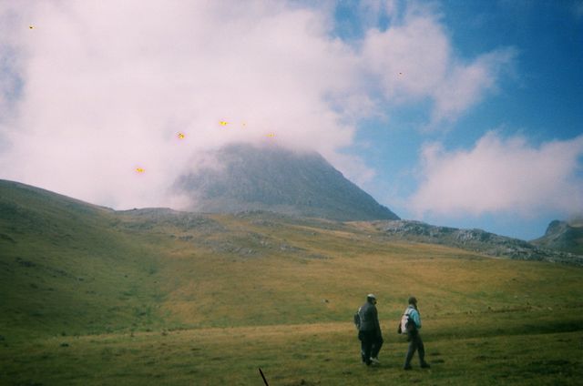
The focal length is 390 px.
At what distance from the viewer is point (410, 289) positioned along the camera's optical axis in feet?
232

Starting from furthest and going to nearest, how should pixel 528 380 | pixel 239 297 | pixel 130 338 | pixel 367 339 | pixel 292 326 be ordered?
pixel 239 297, pixel 292 326, pixel 130 338, pixel 367 339, pixel 528 380

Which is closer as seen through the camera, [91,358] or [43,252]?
[91,358]

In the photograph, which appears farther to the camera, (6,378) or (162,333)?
(162,333)

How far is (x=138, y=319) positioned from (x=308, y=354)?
3667 cm

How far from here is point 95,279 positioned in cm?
6962

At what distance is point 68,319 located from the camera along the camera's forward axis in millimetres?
48844

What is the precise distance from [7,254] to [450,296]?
75.6 metres

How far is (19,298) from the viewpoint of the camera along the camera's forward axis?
1993 inches

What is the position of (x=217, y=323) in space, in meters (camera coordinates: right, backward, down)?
(-10.11, -52.69, 17.80)

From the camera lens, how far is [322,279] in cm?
7700

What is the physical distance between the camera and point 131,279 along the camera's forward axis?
76.0 meters

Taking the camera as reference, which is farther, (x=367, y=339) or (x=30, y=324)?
(x=30, y=324)

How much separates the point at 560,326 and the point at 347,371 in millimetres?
22188

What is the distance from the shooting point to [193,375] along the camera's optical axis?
71.6 feet

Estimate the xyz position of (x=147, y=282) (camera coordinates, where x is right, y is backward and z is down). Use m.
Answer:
(-28.18, -75.50, 17.51)

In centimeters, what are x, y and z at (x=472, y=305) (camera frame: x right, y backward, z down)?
(2812, -6016, 1749)

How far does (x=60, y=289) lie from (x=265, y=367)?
49.7 meters

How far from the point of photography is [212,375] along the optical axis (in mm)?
21531

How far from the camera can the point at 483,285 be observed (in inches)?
2859

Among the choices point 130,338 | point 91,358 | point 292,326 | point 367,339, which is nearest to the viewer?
point 367,339

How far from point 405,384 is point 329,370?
18.0ft

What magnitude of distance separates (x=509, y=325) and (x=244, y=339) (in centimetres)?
2310
